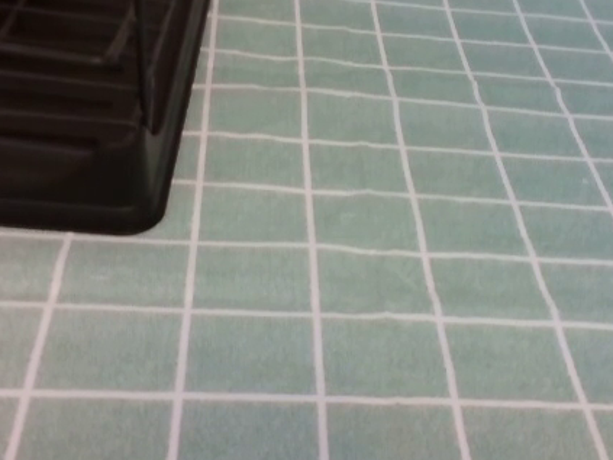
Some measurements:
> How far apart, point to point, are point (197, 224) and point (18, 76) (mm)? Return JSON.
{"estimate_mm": 94}
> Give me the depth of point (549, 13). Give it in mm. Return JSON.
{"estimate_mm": 512}
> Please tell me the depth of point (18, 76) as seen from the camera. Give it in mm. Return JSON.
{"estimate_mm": 358}
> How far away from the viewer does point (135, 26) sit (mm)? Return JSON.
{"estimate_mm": 330}
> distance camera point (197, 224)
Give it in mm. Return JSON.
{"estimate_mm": 346}
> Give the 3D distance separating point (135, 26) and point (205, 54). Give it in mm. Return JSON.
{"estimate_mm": 109}
